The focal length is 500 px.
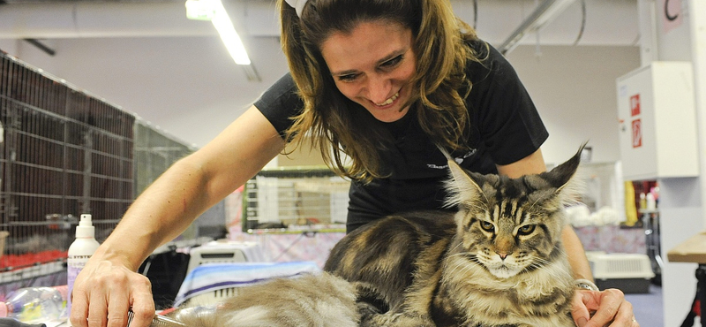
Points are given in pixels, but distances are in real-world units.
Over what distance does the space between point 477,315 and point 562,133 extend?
7210 mm

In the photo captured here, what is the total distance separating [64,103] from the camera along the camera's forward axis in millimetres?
2246

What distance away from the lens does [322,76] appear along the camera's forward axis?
1.13m

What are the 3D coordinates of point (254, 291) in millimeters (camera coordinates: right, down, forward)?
(-151, 196, 764)

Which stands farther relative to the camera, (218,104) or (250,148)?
(218,104)

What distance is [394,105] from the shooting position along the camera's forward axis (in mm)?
1092

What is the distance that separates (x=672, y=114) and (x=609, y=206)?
340 cm

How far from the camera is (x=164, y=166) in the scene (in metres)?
3.55

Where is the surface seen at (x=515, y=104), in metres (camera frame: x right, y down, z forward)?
(0.36, -0.13, 1.09)

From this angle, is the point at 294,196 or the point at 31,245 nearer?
the point at 31,245

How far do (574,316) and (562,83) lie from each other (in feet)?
24.5

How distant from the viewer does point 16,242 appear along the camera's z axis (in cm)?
203

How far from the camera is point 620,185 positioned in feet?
20.1

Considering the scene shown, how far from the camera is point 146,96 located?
24.4 feet

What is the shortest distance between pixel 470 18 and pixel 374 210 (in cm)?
433

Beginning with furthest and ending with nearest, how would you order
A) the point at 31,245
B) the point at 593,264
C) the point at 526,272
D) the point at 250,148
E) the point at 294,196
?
the point at 593,264 → the point at 294,196 → the point at 31,245 → the point at 250,148 → the point at 526,272

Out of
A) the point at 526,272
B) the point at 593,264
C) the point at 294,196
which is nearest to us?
the point at 526,272

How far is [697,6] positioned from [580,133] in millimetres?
4655

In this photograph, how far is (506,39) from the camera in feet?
17.3

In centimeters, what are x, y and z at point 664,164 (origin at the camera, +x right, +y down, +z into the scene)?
(190, 1, 304)

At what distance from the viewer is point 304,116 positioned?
3.69ft

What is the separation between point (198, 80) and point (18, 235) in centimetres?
574

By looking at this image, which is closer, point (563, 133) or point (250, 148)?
point (250, 148)
